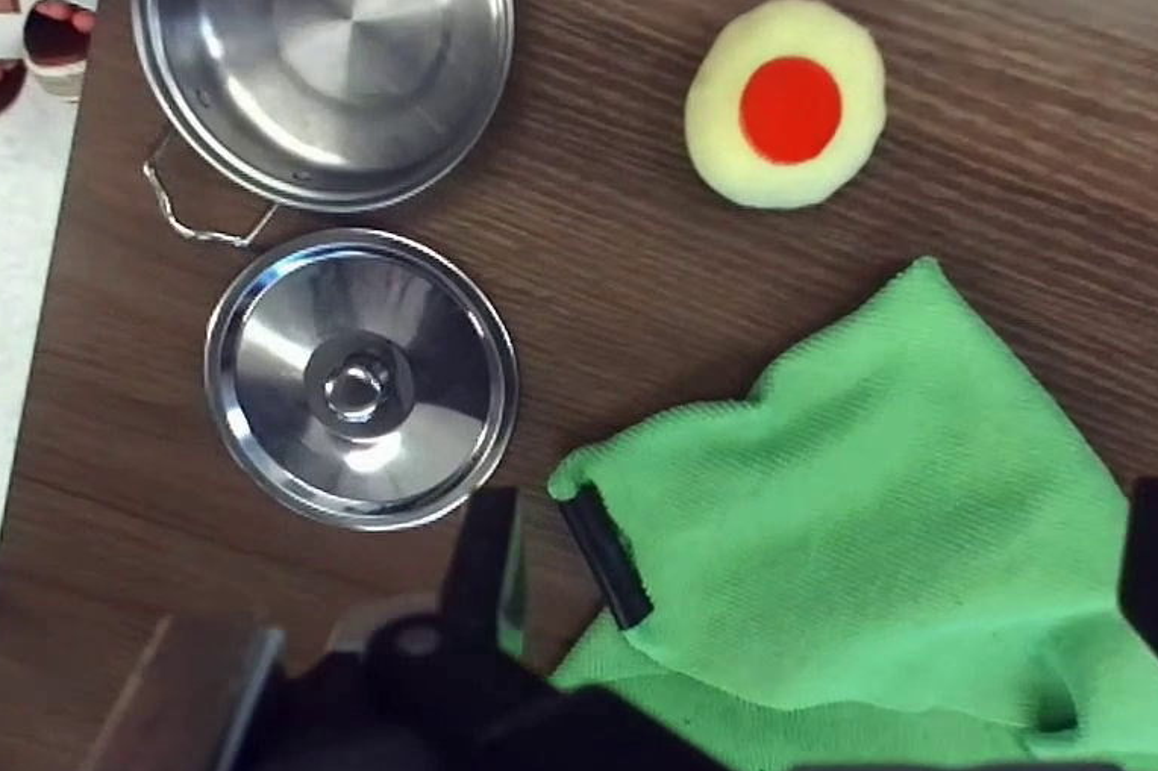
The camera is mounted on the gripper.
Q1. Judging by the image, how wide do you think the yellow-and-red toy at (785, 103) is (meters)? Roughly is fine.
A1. 0.05 meters

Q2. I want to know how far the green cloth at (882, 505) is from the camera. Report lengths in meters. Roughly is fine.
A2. 0.33 meters

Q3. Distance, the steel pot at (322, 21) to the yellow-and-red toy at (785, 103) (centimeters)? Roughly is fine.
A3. 13 centimeters

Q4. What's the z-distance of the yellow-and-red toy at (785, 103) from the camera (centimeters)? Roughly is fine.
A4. 28 centimeters

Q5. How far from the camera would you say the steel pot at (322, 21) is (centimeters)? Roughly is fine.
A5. 31 centimeters

